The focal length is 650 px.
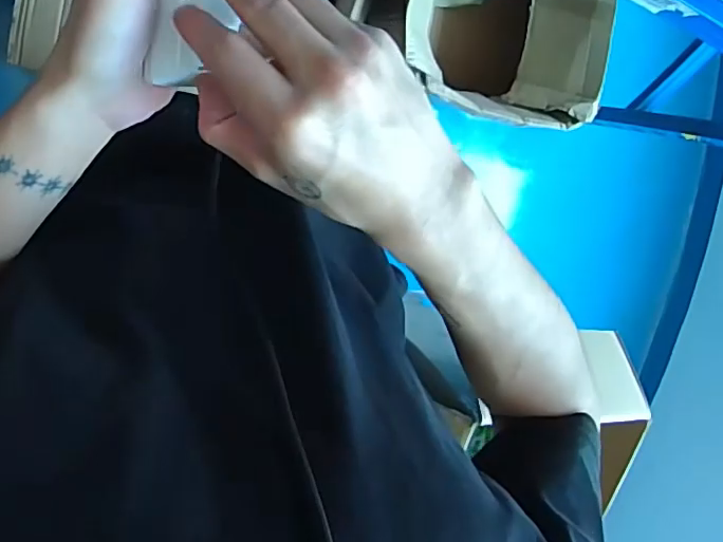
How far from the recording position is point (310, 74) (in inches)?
9.38

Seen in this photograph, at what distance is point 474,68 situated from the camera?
1.368m

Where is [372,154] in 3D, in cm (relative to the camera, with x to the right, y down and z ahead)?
(0.5, -4.5, 25.5)

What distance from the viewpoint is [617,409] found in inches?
42.10

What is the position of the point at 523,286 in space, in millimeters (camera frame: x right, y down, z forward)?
(87, 10, 337)

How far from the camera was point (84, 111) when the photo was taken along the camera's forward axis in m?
0.265

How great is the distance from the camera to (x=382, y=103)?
25.0 cm

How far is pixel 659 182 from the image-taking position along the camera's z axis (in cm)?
187.7

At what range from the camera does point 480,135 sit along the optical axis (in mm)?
1566

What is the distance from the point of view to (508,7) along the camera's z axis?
4.245 ft

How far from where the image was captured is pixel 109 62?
0.248 m
